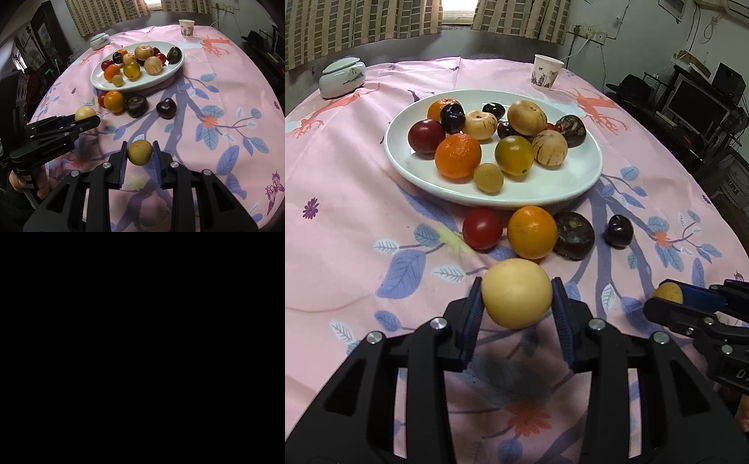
Q: What distance separates the small brownish-yellow fruit at <140, 154> from the camera? Tell me briefly.
A: About 102 mm.
Q: How much depth separates the point at <57, 160> from the point at <67, 113>? Tell me briefly.
A: Depth difference is 97 mm.
Q: Which one is more in the foreground, the point at <177, 52> or the point at <153, 147>? Tell me briefly.
A: Closer: the point at <153, 147>
